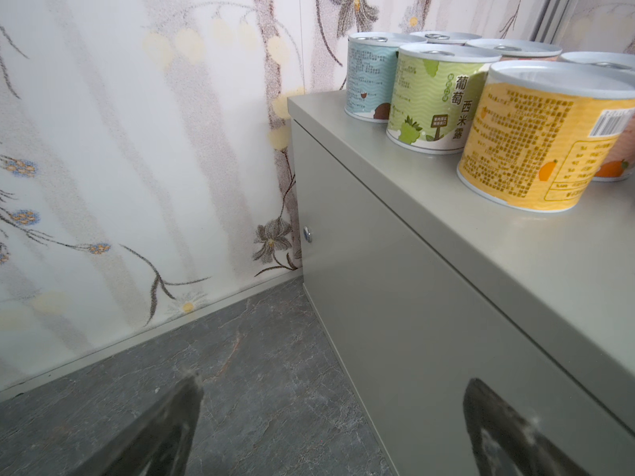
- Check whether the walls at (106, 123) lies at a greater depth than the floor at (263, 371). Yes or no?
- No
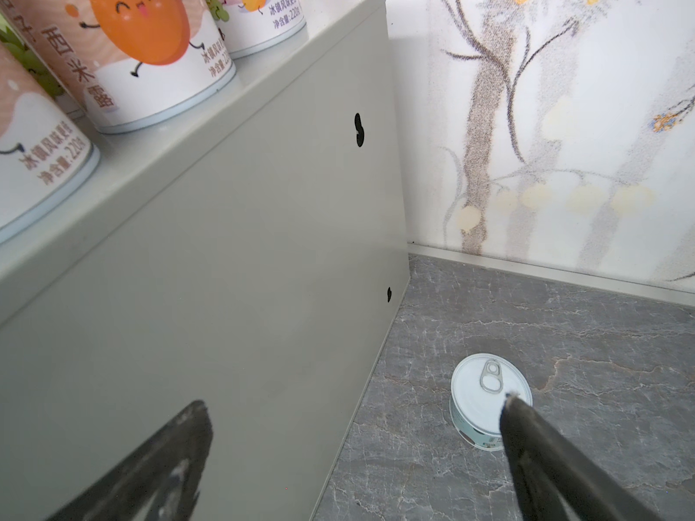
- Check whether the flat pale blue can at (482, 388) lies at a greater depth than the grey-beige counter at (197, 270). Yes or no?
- Yes
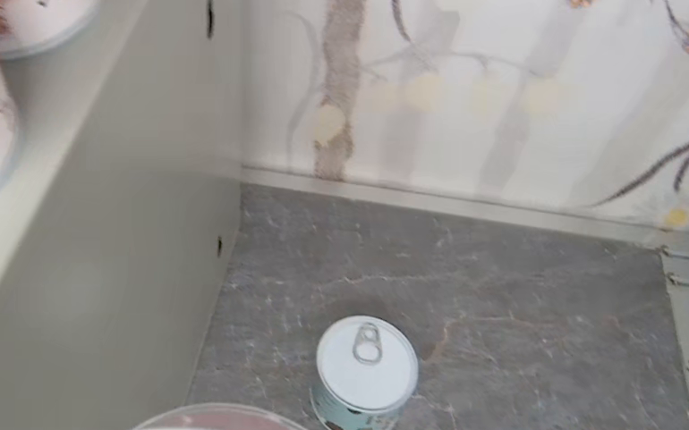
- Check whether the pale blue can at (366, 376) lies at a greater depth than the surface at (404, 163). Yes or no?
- No
